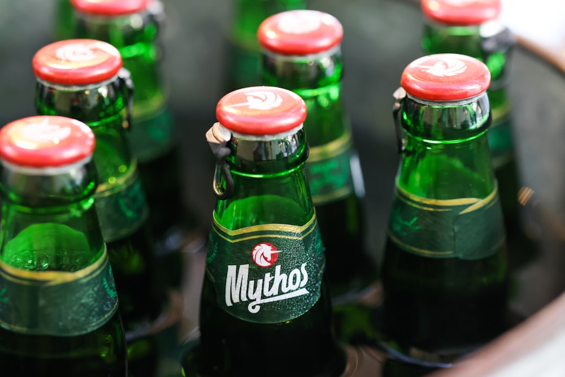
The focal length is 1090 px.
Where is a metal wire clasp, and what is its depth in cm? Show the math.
Position in the image: (220, 155)
Edges: (216, 122), (225, 198)
Size in the image = √((225 − 216)² + (198 − 122)²) = 77 px
Actual size ≈ 2.5 cm
Depth = focal length × actual size / size in the image = 1090 × 2.5 / 77 = 35.4 cm
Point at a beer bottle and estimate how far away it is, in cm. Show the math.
Position in the image: (327, 141)
Edges: (296, 10), (364, 329)
Size in the image = √((364 − 296)² + (329 − 10)²) = 326 px
Actual size ≈ 12.9 cm
Depth = focal length × actual size / size in the image = 1090 × 12.9 / 326 = 43.1 cm
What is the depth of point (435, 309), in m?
0.405
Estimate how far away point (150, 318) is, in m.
0.418
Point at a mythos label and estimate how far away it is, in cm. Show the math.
Position in the image: (266, 270)
Edges: (206, 270), (322, 270)
Size in the image = 322 − 206 = 116 px
Actual size ≈ 3.9 cm
Depth = focal length × actual size / size in the image = 1090 × 3.9 / 116 = 36.6 cm
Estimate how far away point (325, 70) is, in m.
0.415
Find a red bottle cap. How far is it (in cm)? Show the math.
Position in the image: (261, 110)
Edges: (216, 111), (305, 110)
Size in the image = √((305 − 216)² + (111 − 110)²) = 89 px
Actual size ≈ 2.8 cm
Depth = focal length × actual size / size in the image = 1090 × 2.8 / 89 = 34.3 cm
